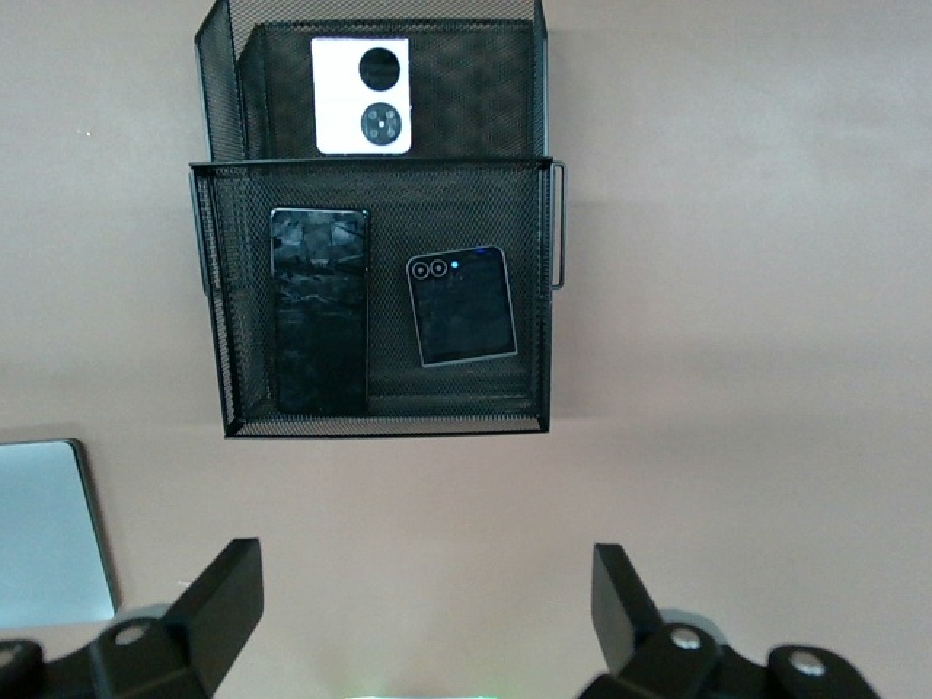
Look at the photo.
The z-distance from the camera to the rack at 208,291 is 40.5 cm.
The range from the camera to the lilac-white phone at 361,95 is 43.3 cm.
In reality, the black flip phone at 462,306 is 7.2 cm wide.
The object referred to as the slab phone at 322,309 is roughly 15.2 cm long.
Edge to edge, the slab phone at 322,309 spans 6.9 cm.
